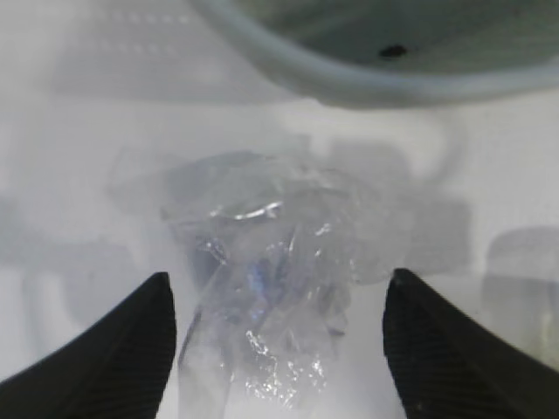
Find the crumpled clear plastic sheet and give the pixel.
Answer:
[263, 289]

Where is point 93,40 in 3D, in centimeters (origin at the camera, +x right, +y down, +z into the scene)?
(-5.8, -4.7, 13.3)

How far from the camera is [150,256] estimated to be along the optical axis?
13.8 cm

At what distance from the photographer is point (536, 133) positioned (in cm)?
13.1

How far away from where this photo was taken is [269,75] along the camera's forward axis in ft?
0.434

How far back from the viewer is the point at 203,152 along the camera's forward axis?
0.135 metres

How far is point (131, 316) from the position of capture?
9.1cm

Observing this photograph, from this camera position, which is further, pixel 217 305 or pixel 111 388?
pixel 217 305

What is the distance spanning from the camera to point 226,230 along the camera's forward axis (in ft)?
0.443

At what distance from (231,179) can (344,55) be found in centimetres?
5.1

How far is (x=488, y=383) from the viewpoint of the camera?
68 millimetres

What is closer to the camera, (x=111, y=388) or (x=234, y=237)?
(x=111, y=388)

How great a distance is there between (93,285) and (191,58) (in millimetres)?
79

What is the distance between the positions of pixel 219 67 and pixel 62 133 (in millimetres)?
54

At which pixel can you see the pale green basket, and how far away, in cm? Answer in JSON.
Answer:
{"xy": [349, 78], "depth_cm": 13.1}

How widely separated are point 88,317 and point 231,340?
4.7 centimetres

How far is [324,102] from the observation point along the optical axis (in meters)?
0.132

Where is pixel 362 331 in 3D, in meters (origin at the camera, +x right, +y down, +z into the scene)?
(0.026, 0.044, 0.137)
